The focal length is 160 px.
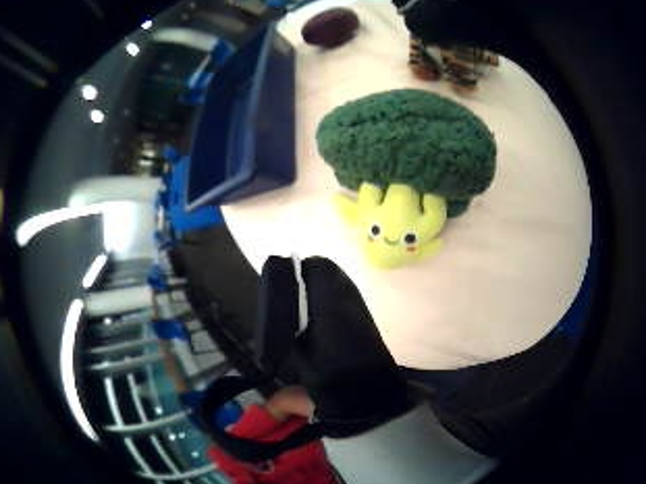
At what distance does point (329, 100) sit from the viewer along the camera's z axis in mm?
181

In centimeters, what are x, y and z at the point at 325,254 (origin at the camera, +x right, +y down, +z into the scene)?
(0.3, 1.7, 22.6)

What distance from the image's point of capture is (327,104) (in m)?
0.183

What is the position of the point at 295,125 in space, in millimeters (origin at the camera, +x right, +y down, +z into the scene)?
(-34, -180, 210)

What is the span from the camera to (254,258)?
0.292 meters

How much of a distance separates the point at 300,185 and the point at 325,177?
0.040m

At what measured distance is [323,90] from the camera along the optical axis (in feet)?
0.594

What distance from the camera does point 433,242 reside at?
0.127 m

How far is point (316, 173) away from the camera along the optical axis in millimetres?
209

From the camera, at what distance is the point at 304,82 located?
0.624ft

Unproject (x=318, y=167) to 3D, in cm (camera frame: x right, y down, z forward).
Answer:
(-0.3, -10.1, 20.5)

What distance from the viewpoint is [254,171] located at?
140 mm

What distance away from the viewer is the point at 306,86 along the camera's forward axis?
0.190 m
